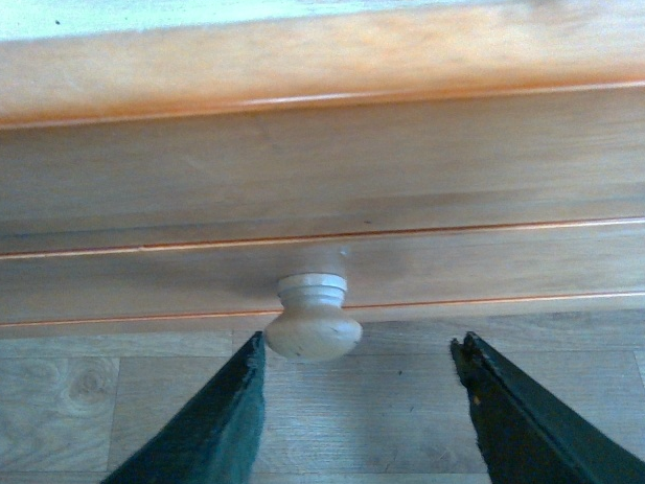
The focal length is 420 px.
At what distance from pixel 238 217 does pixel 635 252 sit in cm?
9.0

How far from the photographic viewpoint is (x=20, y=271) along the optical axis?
87 millimetres

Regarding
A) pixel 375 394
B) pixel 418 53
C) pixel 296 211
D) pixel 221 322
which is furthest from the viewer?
pixel 375 394

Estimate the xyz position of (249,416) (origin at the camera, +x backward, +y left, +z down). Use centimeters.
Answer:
(-8.3, 1.5, 3.5)

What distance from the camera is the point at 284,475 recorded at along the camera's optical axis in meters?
0.39

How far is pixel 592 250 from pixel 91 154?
0.10m

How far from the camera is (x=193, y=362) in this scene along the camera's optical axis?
0.43 metres

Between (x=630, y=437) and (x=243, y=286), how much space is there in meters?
0.44

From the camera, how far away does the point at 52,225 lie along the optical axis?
7.0 centimetres

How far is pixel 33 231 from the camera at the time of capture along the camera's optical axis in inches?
2.81

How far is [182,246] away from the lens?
0.262ft

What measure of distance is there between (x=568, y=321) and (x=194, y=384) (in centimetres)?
38.8

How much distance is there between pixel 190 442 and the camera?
6.4 cm

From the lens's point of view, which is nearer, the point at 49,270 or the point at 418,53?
the point at 418,53

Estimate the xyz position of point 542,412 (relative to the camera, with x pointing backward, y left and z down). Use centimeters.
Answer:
(-7.1, -3.8, 2.9)

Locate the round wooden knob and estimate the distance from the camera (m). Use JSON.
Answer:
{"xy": [314, 325], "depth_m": 0.097}

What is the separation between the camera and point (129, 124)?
4.9 centimetres

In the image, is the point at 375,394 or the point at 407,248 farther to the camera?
the point at 375,394
